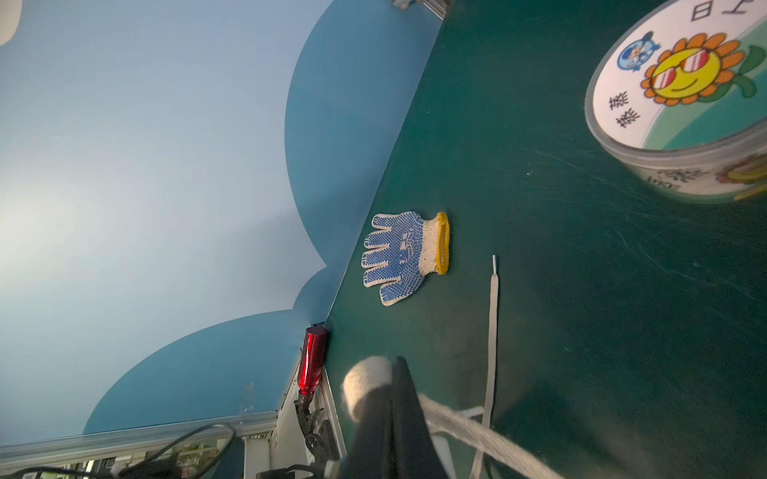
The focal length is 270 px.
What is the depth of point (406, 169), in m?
0.465
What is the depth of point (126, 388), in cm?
54.7
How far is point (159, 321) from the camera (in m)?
0.525
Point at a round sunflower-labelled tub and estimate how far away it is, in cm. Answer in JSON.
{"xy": [677, 87], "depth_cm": 12.8}
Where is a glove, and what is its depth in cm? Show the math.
Pixel: (408, 246)
Edge pixels: (405, 212), (405, 297)
Size in pixels = 297 - 212 = 85 px
Physical size: about 12.2 cm
Depth = focal length * physical size / size in pixels = 270 * 12.2 / 85 = 38.8 cm
